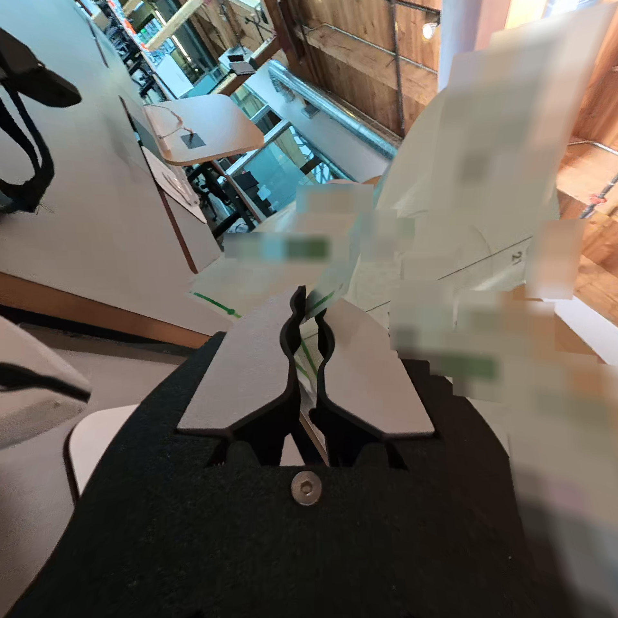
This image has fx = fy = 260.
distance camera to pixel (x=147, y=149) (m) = 0.74
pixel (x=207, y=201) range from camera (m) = 3.92
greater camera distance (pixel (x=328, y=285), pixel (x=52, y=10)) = pixel (x=52, y=10)
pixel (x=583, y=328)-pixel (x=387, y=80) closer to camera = pixel (x=583, y=328)
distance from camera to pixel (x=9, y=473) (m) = 0.16
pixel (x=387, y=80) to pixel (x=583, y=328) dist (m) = 3.89
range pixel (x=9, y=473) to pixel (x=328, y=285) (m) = 0.24
